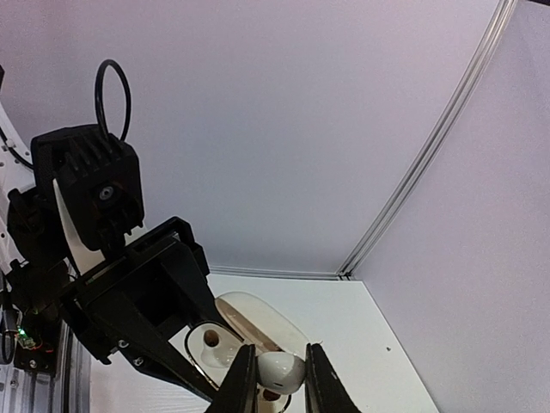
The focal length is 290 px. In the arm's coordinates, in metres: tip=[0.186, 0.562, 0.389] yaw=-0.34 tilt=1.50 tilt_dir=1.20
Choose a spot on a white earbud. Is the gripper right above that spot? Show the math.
White earbud: pixel (281, 369)
Where the gripper would land: (279, 357)
Error right in the image ≈ -0.003 m
Error up in the image ≈ -0.010 m
Image right, in the arm's axes = (cos(yaw), sin(yaw)) = (cos(-0.34), sin(-0.34)) = (0.943, -0.333)
Image up, in the arm's axes = (-sin(yaw), cos(yaw)) = (0.333, 0.943)
Move = error right * image right + error up * image up = -0.003 * (0.943, -0.333) + (-0.010) * (0.333, 0.943) = (-0.006, -0.008) m
Goal = tip + move = (0.186, 0.562) + (-0.006, -0.008) = (0.180, 0.554) m
Distance to move = sqrt((-0.006)^2 + (-0.008)^2) = 0.010 m
Lined up (within 0.02 m)? 0.010 < 0.02, so yes
